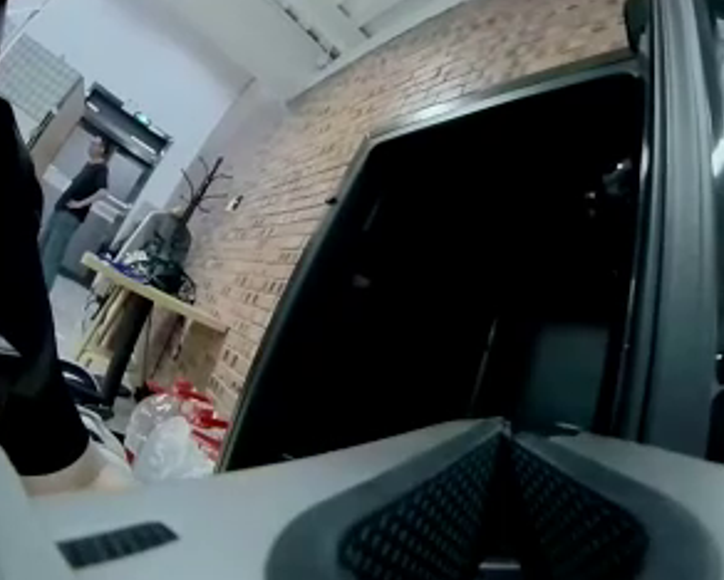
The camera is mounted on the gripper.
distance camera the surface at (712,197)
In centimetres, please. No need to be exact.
About 7 cm.

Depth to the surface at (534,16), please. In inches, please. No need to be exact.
About 37 in.

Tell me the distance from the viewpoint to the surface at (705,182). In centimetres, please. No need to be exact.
About 8 cm.

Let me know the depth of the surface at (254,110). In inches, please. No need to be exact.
About 133 in.

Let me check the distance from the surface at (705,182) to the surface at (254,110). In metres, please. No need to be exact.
About 3.85 m.

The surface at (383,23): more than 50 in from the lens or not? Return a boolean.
True

